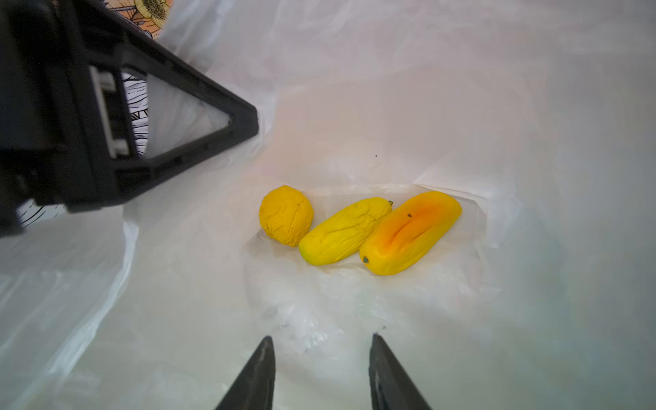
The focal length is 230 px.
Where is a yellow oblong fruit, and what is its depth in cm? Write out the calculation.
Position in the image: (404, 236)
Endpoints: (370, 270), (446, 194)
Size in pixels = sqrt((446 - 370)^2 + (270 - 194)^2) = 107 px
Physical size ≈ 11.5 cm
Depth = focal length * physical size / size in pixels = 230 * 11.5 / 107 = 24.7 cm
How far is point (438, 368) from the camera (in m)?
0.196
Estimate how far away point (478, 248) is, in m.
0.252
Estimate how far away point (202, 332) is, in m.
0.262
